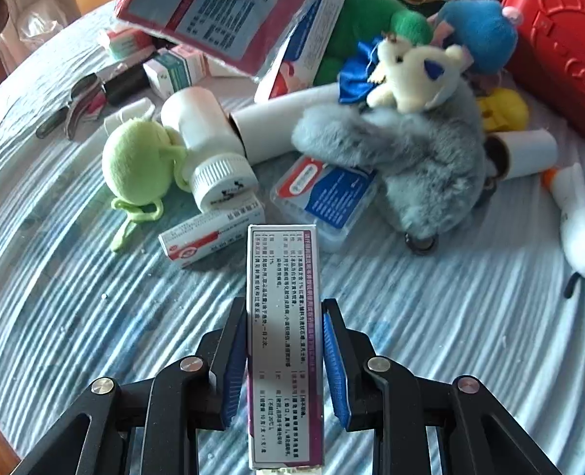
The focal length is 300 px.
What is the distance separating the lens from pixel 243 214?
195 mm

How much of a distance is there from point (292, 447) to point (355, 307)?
0.397 ft

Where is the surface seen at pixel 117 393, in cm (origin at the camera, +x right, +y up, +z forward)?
(-4.6, -4.2, 6.2)

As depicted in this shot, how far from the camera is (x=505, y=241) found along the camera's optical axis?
21.6 cm

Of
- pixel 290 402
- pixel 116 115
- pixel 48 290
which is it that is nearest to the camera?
pixel 290 402

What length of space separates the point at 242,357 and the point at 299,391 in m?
0.023

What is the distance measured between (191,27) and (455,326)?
24.6 centimetres

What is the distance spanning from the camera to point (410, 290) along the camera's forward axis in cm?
20.1

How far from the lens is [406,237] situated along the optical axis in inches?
8.36

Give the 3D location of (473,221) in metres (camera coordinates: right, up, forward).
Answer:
(0.154, 0.012, 0.223)

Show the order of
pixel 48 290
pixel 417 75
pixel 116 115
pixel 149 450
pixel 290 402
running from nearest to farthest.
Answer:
pixel 149 450 < pixel 290 402 < pixel 417 75 < pixel 48 290 < pixel 116 115

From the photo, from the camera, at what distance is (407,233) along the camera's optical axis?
0.204 meters

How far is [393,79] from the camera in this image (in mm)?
170

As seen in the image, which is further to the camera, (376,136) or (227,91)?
(227,91)

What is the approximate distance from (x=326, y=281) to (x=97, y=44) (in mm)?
537

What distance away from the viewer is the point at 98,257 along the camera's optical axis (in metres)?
0.205

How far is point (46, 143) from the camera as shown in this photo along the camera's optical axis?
0.852 ft

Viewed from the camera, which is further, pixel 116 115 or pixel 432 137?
pixel 116 115

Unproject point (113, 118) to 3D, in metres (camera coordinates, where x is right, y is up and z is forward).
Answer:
(-0.177, 0.116, 0.242)

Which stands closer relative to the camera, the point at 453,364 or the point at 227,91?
the point at 453,364

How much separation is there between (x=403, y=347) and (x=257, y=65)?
19.2 centimetres

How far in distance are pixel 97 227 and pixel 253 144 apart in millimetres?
149

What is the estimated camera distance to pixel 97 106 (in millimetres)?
277
